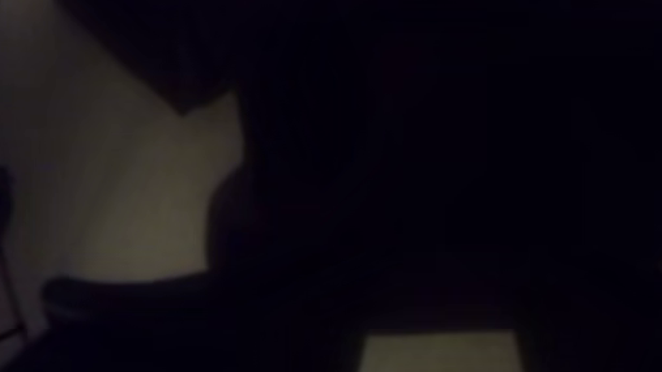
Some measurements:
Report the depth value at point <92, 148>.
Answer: I'd say 8.9 inches.
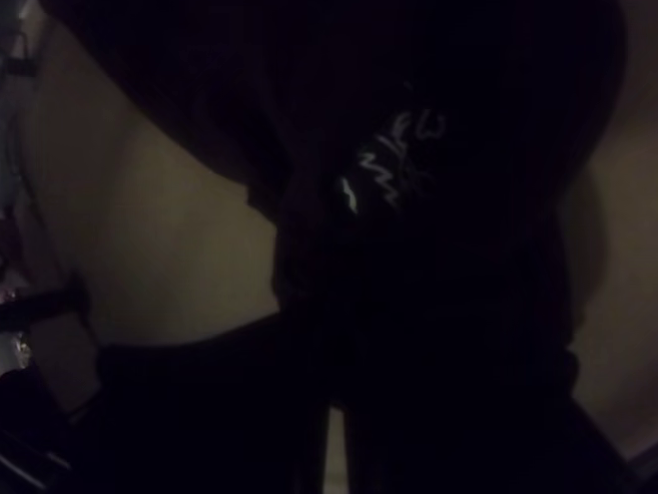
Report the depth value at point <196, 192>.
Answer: I'd say 8.2 inches.
